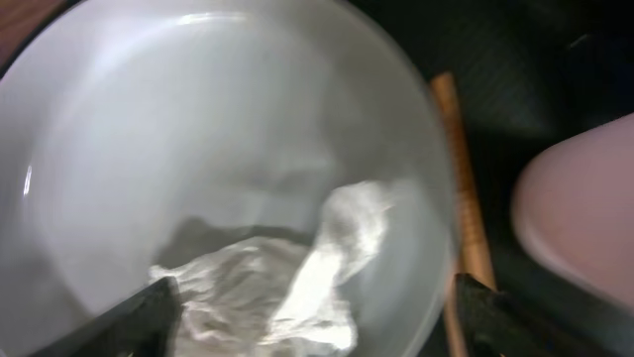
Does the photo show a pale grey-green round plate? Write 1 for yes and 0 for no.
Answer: 1
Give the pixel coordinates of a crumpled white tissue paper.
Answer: (x=247, y=297)
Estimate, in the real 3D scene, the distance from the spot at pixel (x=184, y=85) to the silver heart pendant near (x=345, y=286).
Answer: This photo doesn't show any silver heart pendant.
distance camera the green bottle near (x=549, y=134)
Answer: This photo doesn't show any green bottle.
